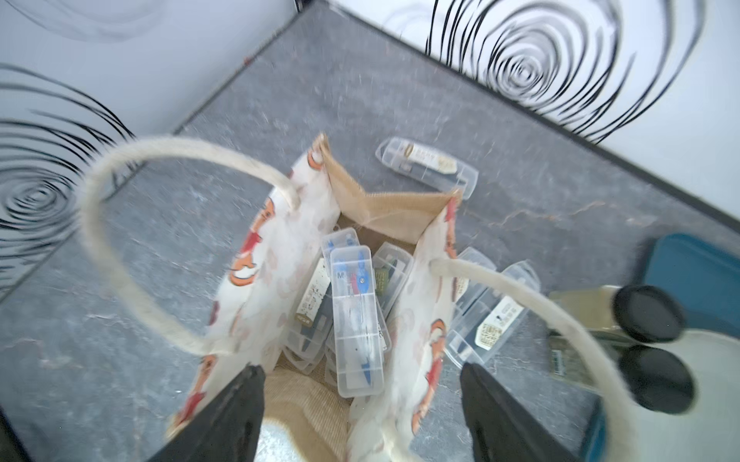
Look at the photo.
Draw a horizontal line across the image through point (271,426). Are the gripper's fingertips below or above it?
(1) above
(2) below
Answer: 1
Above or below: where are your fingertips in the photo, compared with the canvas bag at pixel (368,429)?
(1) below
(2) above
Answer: 2
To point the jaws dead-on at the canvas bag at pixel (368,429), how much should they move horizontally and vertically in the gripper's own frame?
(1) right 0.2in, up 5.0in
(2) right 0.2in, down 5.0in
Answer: 2
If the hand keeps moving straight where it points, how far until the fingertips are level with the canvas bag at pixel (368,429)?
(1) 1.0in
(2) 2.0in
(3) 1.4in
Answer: 2
